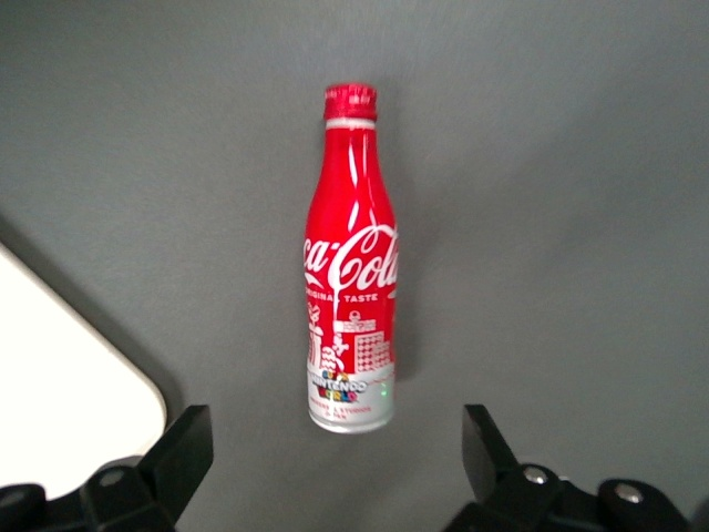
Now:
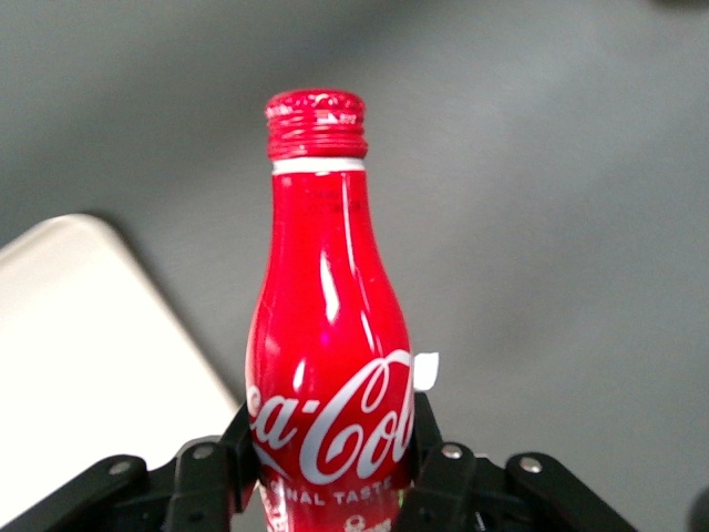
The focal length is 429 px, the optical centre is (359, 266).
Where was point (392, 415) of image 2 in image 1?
moved
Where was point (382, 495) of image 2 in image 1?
moved
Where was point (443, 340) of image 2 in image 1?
hidden
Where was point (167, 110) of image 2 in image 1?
out of view
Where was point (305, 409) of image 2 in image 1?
moved
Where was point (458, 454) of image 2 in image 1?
on the gripper
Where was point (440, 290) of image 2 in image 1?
hidden
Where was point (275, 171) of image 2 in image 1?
moved
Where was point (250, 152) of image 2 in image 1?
out of view
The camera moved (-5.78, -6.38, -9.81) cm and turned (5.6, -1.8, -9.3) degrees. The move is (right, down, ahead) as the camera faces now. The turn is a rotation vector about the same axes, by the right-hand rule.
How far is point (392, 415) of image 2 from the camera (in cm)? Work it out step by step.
In image 1: it moved, so can't triangulate
Depth ~ 11.2 cm
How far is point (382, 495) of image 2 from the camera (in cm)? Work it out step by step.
In image 1: it moved, so can't triangulate
Depth ~ 11.6 cm
